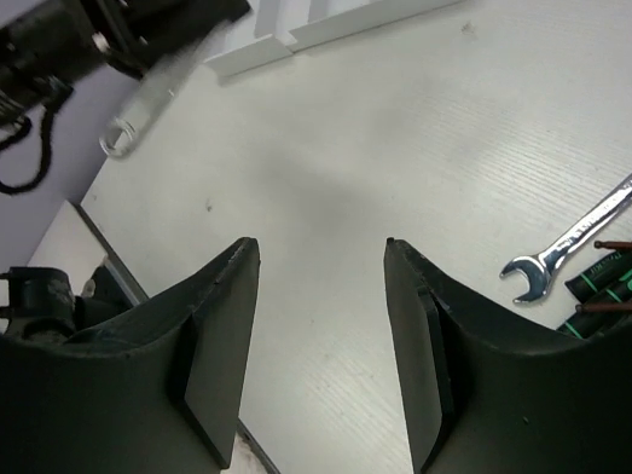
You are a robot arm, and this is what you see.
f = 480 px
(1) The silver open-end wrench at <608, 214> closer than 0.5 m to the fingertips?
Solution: yes
